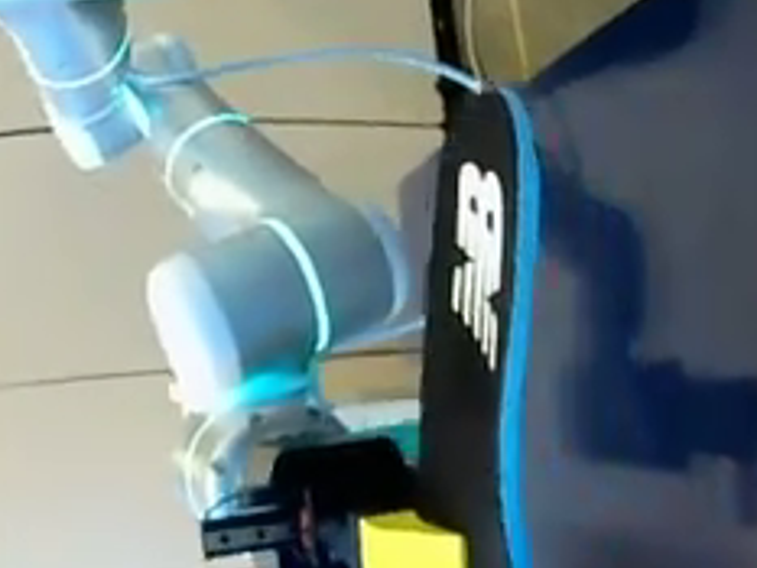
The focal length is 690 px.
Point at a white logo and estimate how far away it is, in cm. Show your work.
Pixel: (482, 206)
Endpoints: (477, 167), (477, 339)
Span in the image = 339 - 167 = 172 px
True span ≈ 4.9 cm
Depth = focal length × true span / span in the image = 690 × 4.9 / 172 = 19.7 cm
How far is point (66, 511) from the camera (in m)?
2.174
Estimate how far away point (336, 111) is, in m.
2.270
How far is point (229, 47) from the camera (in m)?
2.099
